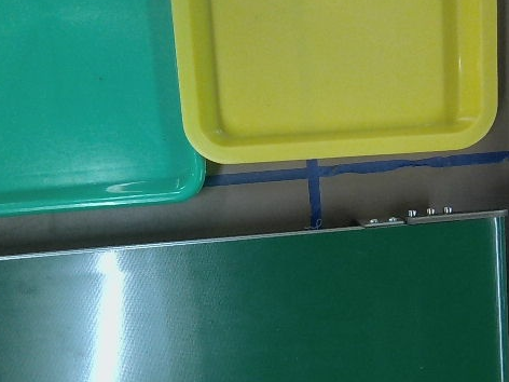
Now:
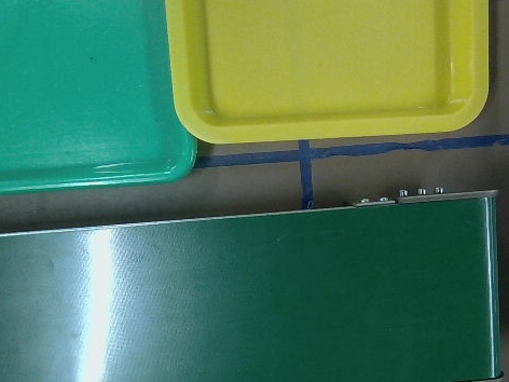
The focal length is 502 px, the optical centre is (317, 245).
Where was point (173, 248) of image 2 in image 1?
[182, 270]
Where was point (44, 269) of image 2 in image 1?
[55, 291]
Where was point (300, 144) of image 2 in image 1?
[308, 162]
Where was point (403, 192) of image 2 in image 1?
[412, 212]
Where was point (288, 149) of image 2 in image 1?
[296, 167]
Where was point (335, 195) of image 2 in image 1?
[343, 213]
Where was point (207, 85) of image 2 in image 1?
[215, 105]
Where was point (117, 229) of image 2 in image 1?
[126, 251]
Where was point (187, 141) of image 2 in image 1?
[195, 161]
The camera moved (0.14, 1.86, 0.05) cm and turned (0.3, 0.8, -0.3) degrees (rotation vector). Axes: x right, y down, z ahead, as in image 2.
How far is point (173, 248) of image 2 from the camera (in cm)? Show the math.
Same point in image 1: (182, 270)
Lens distortion: small
Without the rotation = (182, 270) rotated by (-0.3, -0.8, 0.3) degrees = (174, 272)
Disparity in y = 272 - 248 = 24 px
Pixels from centre = 272 - 245 = 27 px
Depth = (focal length * move down - pixels from centre * move ahead) / disparity = (502 * 1.86 - 27 * 0.05) / 24 = (933.72 - 1.35) / 24 = 932.37 / 24 = 38.8 cm
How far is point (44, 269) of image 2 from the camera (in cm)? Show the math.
Same point in image 1: (55, 291)
Lens distortion: small
Without the rotation = (55, 291) rotated by (-0.3, -0.8, 0.3) degrees = (46, 293)
Disparity in y = 293 - 269 = 24 px
Pixels from centre = 293 - 245 = 48 px
Depth = (focal length * move down - pixels from centre * move ahead) / disparity = (502 * 1.86 - 48 * 0.05) / 24 = (933.72 - 2.4) / 24 = 931.32 / 24 = 38.8 cm
